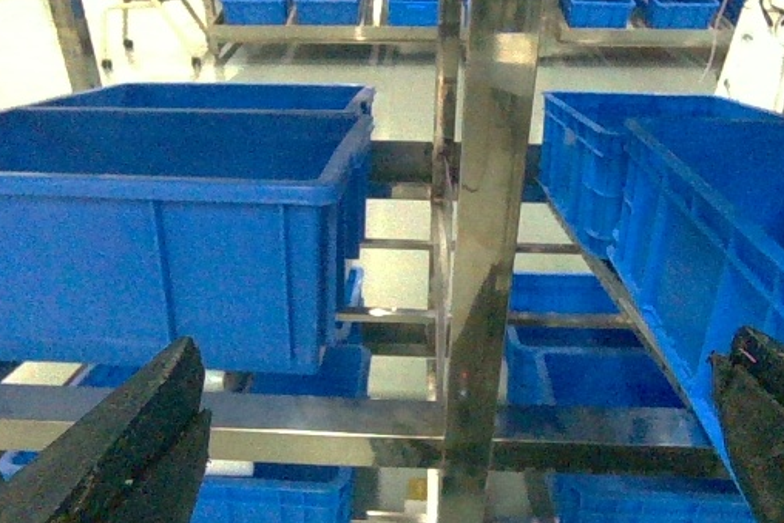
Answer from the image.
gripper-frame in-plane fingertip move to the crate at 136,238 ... Left by 223 mm, down by 191 mm
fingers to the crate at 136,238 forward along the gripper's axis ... 340 mm
